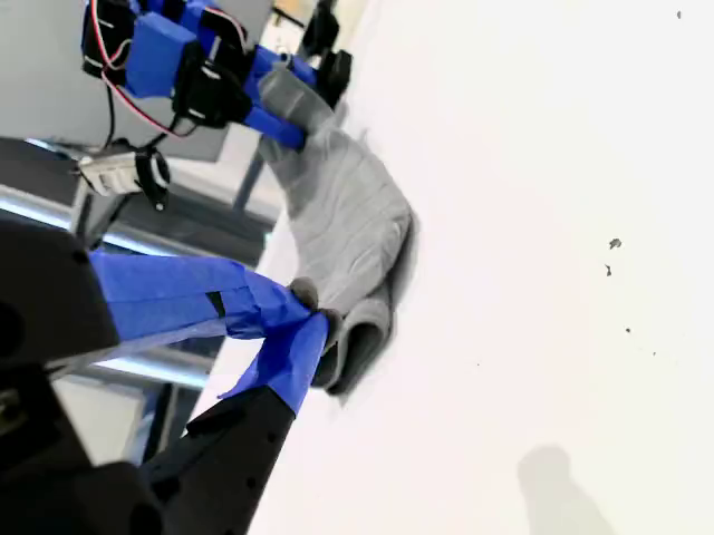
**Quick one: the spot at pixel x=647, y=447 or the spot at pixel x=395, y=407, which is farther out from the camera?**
The spot at pixel x=395, y=407.

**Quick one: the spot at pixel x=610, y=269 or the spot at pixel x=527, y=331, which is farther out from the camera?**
The spot at pixel x=527, y=331.

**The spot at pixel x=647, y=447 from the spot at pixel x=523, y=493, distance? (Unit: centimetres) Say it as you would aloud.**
Five centimetres.

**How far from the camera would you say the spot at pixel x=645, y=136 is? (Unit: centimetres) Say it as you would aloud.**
Fifteen centimetres.

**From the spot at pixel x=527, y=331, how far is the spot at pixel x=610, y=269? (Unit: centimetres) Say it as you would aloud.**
Four centimetres.

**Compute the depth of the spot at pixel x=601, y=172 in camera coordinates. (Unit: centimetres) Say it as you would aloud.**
Sixteen centimetres.

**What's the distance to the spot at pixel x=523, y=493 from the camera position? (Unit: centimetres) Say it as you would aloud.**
Fifteen centimetres.

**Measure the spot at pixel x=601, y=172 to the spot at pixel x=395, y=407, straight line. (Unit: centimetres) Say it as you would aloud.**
Thirteen centimetres.

